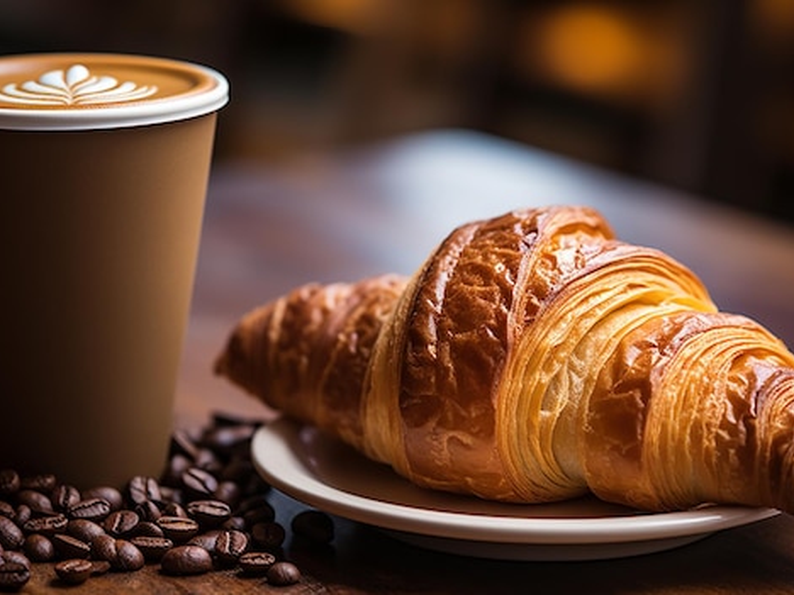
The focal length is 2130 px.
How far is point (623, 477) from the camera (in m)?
0.558
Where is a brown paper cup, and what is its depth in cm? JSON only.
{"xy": [72, 248], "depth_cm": 57.7}
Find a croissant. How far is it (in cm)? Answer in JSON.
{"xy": [557, 375], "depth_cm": 56.9}
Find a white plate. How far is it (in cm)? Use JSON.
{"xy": [467, 516], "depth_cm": 55.0}
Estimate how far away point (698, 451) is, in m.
0.551
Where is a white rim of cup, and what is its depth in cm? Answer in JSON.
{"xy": [73, 116], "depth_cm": 55.7}
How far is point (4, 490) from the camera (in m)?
0.594
